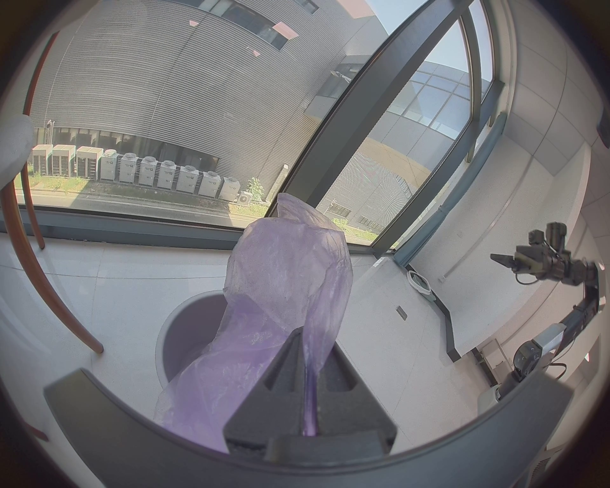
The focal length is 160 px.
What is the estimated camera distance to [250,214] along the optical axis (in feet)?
2.338

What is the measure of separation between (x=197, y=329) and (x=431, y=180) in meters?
2.053

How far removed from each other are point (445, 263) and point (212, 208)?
2.835m

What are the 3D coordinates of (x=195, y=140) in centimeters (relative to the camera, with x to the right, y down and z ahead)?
(-34.7, -32.6, 41.1)

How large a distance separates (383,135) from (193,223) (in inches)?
41.49

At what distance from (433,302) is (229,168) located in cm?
277.8

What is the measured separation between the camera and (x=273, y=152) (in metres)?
0.573

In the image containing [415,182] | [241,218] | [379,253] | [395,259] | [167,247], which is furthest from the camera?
[395,259]

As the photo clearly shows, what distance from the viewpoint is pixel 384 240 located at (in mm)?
1721

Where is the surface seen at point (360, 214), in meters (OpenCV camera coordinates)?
(0.424, -0.225, 1.213)

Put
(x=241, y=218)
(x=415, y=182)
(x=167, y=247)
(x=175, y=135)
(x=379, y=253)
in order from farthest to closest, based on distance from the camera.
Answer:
(x=379, y=253), (x=415, y=182), (x=241, y=218), (x=167, y=247), (x=175, y=135)

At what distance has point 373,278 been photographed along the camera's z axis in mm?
1298

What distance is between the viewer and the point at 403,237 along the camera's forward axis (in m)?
2.180

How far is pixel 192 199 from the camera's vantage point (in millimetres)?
529

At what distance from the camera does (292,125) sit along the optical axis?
1.740ft

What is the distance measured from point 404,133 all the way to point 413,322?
1.416 meters

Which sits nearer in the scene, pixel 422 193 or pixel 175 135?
pixel 175 135

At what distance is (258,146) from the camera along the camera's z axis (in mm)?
532

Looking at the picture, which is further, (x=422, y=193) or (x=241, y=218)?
(x=422, y=193)

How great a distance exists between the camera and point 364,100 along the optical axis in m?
0.429

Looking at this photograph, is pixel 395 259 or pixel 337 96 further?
pixel 395 259

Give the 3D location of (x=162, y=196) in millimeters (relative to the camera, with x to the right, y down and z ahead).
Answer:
(-499, -167, 455)

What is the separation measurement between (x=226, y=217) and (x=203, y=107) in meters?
0.427
